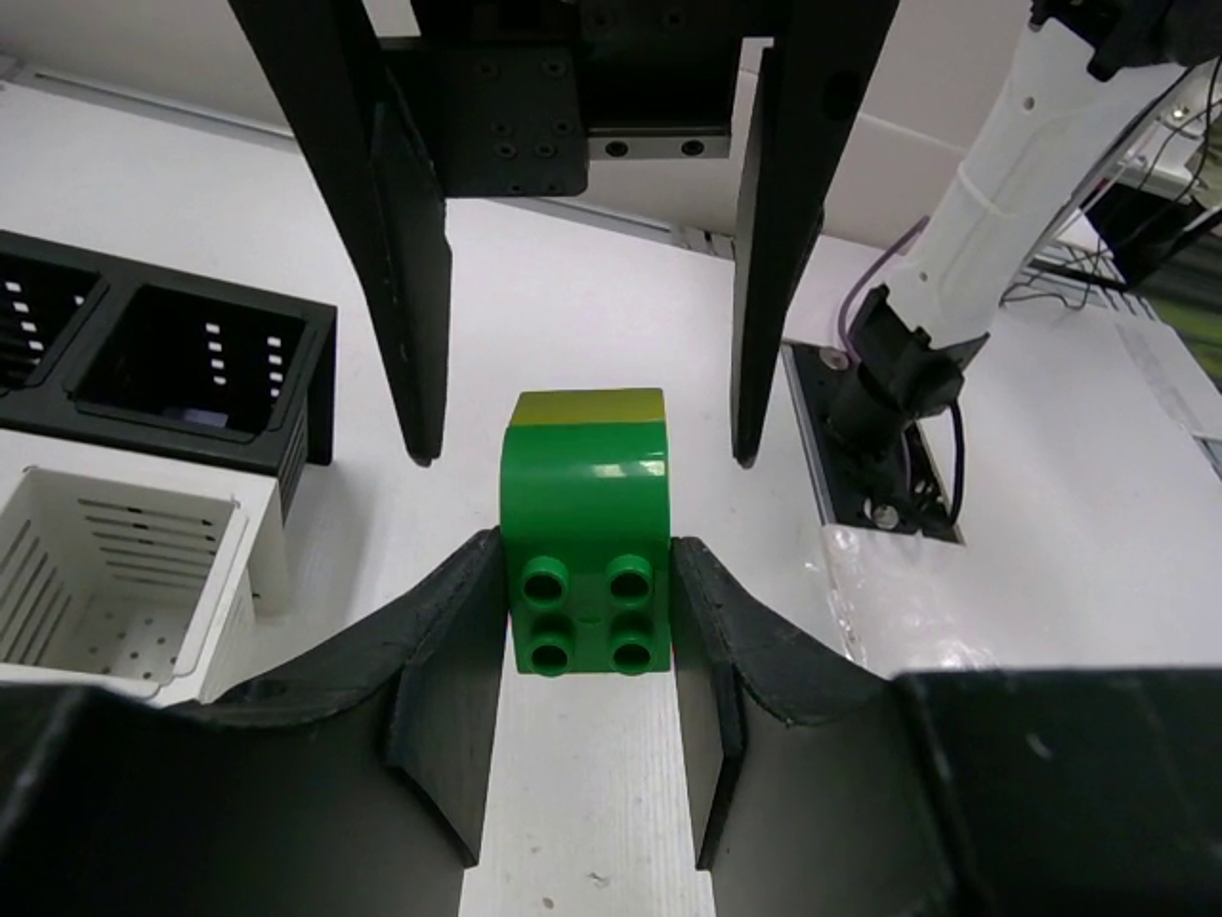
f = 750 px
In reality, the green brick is 3.1cm wide.
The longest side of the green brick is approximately 4.9cm.
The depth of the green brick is 13.8cm.
